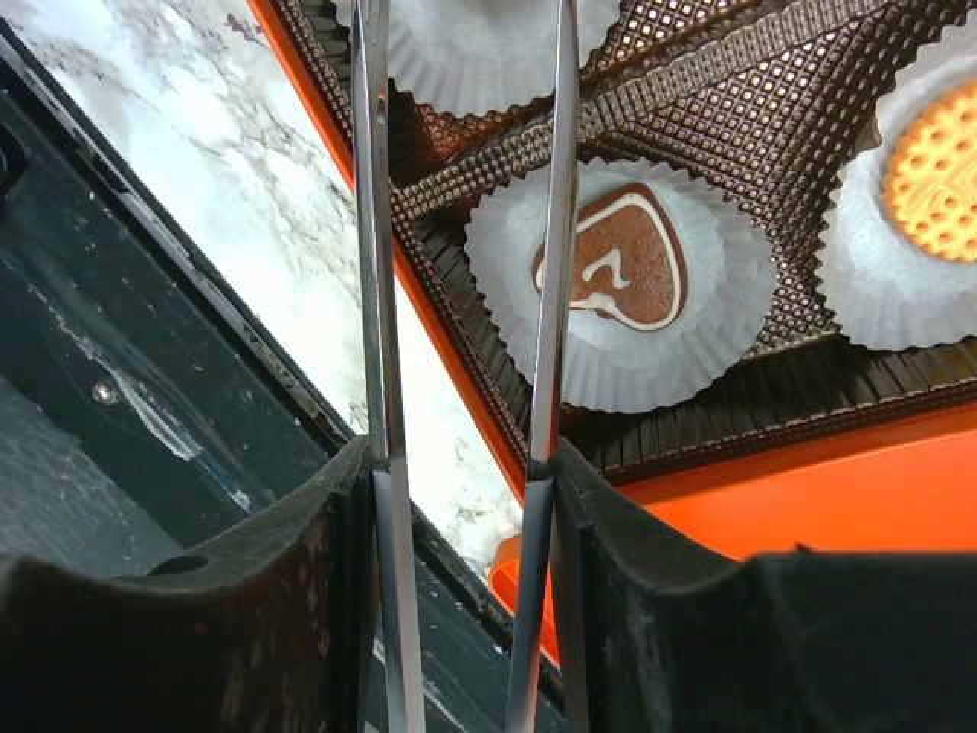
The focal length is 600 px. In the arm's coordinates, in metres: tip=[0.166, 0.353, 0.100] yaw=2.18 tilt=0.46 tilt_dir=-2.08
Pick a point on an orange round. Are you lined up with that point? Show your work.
Orange round: pixel (931, 176)
Going straight down, the gripper lands at: (507, 366)
Error right in the image ~ 0.112 m
Error up in the image ~ 0.058 m
Image right, in the arm's axes = (cos(yaw), sin(yaw)) = (cos(2.18), sin(2.18)) = (-0.572, 0.820)
Image up, in the arm's axes = (-sin(yaw), cos(yaw)) = (-0.820, -0.572)
Move = error right * image right + error up * image up = 0.112 * (-0.572, 0.820) + 0.058 * (-0.820, -0.572) = (-0.112, 0.059) m
New position = tip + move = (0.166, 0.353) + (-0.112, 0.059) = (0.054, 0.412) m
Length of the move = sqrt((-0.112)**2 + 0.059**2) = 0.127 m
Lined up (within 0.02 m)? 0.127 >= 0.02, so no
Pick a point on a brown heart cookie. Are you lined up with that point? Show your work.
Brown heart cookie: pixel (629, 263)
Going straight down, the gripper lands at: (507, 366)
Error right in the image ~ 0.035 m
Error up in the image ~ 0.029 m
Image right, in the arm's axes = (cos(yaw), sin(yaw)) = (cos(2.18), sin(2.18)) = (-0.572, 0.820)
Image up, in the arm's axes = (-sin(yaw), cos(yaw)) = (-0.820, -0.572)
Move = error right * image right + error up * image up = 0.035 * (-0.572, 0.820) + 0.029 * (-0.820, -0.572) = (-0.044, 0.012) m
New position = tip + move = (0.166, 0.353) + (-0.044, 0.012) = (0.122, 0.365) m
Length of the move = sqrt((-0.044)**2 + 0.012**2) = 0.046 m
Lined up (within 0.02 m)? 0.046 >= 0.02, so no
